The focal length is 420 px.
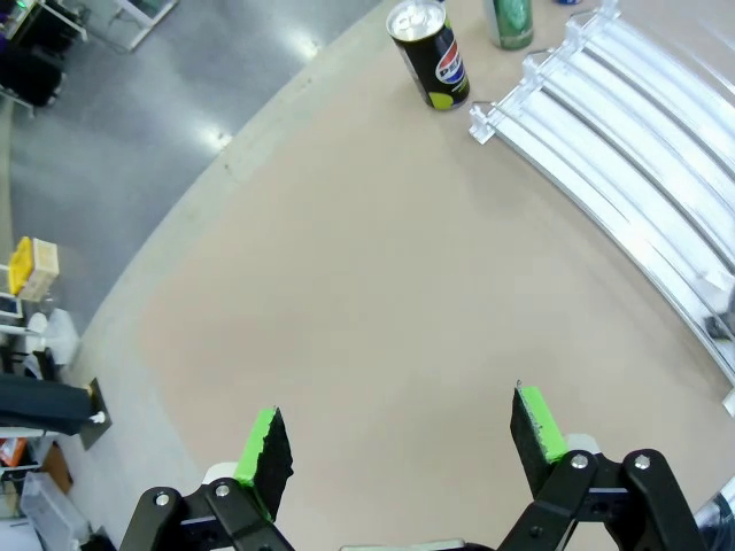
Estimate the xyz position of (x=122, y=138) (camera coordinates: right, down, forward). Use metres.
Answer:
(-1.380, -0.807, 1.974)

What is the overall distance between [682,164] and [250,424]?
0.514 m

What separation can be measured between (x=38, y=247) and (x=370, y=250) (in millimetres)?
2628

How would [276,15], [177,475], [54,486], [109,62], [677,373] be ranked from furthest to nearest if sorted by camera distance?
[109,62] > [54,486] > [276,15] > [177,475] > [677,373]

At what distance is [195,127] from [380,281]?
1719 mm

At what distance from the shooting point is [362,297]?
1.310 feet

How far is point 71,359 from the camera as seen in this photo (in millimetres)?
1895

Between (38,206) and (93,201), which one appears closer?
(93,201)

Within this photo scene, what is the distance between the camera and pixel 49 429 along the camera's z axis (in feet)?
4.986

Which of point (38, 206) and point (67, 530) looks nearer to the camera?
point (67, 530)

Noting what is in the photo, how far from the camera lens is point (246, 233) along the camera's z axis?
46.2 cm

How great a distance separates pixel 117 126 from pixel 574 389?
2.555 m

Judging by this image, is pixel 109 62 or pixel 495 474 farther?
pixel 109 62

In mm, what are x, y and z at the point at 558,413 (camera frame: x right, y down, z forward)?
(166, 114, 320)

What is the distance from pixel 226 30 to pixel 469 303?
6.855ft

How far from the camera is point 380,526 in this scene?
0.361 meters

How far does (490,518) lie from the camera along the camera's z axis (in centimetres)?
32.6

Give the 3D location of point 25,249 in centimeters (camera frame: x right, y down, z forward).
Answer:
(-216.8, -20.1, 200.4)

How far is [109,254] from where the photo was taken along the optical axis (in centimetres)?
186.2

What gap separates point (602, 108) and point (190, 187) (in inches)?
66.77

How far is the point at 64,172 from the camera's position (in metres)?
2.209

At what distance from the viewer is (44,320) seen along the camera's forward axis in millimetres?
2060

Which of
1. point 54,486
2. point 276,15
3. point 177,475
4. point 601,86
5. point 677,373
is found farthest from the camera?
point 54,486
